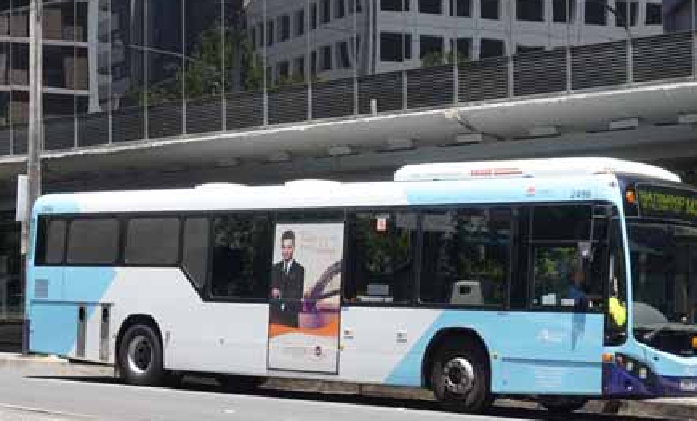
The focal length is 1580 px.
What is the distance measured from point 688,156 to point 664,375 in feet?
25.8

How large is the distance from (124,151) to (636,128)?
1247 cm

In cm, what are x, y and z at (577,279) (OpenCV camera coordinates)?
(277, 83, 1901)

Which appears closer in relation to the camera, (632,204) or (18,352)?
(632,204)

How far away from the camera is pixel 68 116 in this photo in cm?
3715

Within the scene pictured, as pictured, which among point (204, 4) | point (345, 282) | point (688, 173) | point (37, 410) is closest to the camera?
point (37, 410)

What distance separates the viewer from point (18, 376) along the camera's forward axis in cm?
2775

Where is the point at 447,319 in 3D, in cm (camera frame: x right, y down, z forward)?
(127, 140, 2027)

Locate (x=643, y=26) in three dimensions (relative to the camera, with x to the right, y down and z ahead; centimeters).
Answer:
(459, -287, 2435)

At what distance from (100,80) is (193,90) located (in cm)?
373

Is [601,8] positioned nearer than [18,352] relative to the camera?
Yes

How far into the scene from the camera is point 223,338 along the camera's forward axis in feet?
76.0

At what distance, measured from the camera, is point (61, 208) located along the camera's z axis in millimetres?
25875

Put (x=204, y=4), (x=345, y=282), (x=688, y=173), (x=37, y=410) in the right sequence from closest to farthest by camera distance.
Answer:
(x=37, y=410), (x=345, y=282), (x=688, y=173), (x=204, y=4)

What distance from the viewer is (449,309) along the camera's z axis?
2027 centimetres

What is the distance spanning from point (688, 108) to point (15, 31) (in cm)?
2180

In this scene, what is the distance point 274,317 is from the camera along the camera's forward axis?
2243 centimetres

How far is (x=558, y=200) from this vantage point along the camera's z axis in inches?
763

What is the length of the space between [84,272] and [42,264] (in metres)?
1.16

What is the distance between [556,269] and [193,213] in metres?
6.66

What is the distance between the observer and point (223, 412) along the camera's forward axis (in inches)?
754

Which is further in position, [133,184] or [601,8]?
[133,184]

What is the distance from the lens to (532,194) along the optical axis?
64.3 ft
